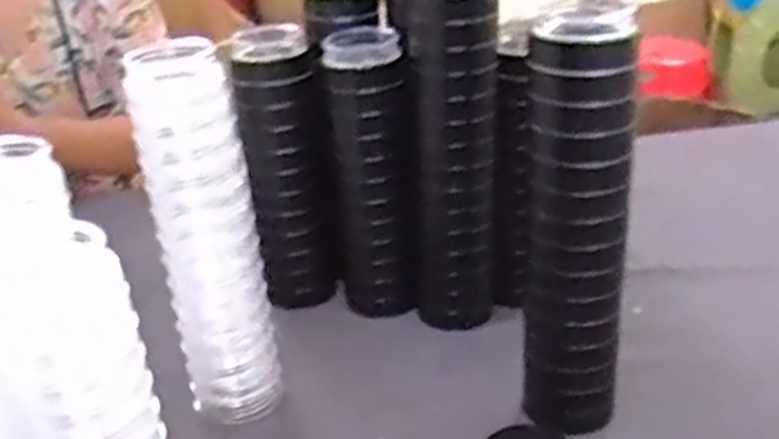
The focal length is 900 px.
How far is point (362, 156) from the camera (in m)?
0.735
